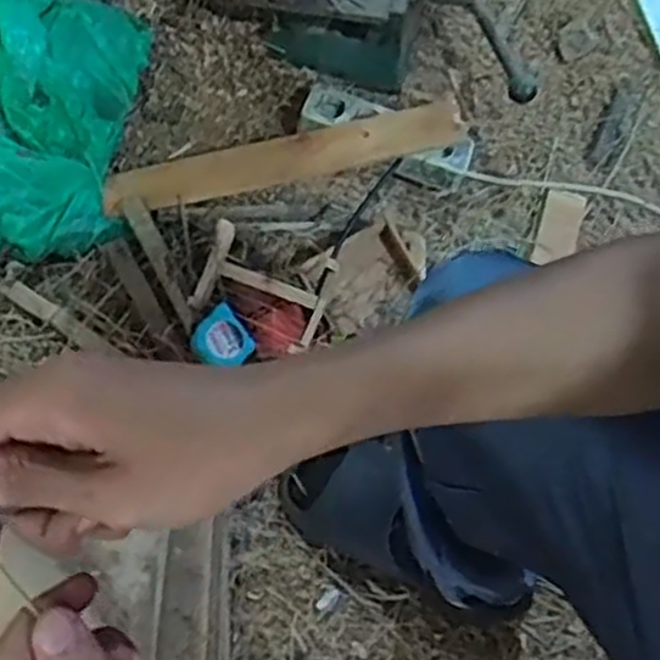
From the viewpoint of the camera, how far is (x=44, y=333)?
83.7 cm

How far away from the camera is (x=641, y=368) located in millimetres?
348

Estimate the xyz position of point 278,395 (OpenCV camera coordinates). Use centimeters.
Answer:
(-1.8, 2.3, 29.2)

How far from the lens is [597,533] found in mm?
416

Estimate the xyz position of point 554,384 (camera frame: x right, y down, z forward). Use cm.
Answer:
(8.9, 2.1, 33.3)

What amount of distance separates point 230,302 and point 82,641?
23.58 inches

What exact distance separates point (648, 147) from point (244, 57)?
1.671 ft

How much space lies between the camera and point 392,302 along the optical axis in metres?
0.906

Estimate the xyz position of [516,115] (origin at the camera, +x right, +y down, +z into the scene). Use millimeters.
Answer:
(233, -268, 1042)

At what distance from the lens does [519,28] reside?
1.092 meters

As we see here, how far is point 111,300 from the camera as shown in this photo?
88.1 cm

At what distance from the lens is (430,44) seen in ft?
3.410

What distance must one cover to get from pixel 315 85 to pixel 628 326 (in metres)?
0.715

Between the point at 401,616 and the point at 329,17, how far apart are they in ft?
2.066

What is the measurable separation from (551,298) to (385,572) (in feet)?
1.763

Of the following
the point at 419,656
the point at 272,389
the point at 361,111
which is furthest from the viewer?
the point at 361,111

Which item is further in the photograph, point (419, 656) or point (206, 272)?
point (206, 272)

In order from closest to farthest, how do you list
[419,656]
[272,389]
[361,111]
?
[272,389]
[419,656]
[361,111]

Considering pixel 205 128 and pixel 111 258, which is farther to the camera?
pixel 205 128

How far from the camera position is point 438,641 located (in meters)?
0.781

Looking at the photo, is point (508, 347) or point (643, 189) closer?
point (508, 347)

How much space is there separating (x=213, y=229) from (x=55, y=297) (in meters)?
0.182

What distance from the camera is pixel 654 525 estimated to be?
0.409 meters
